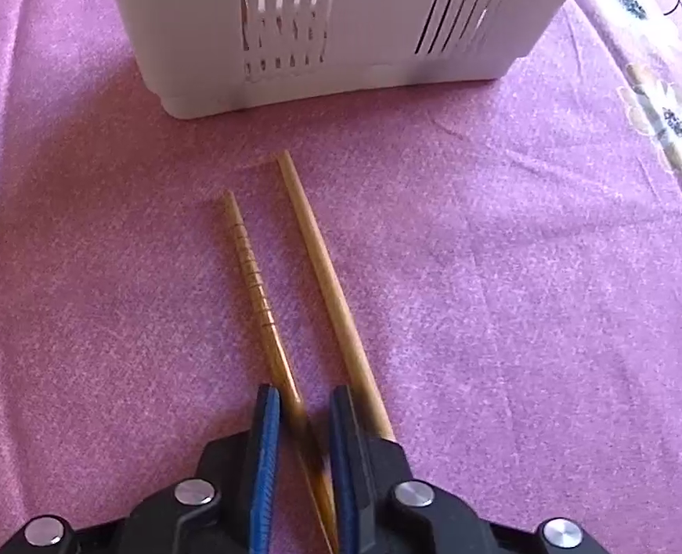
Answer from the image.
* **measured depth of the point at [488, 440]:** 13.2 centimetres
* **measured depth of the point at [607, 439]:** 13.6 centimetres
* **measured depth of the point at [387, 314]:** 13.9 centimetres
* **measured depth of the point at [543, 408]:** 13.7 centimetres
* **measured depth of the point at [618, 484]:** 13.3 centimetres
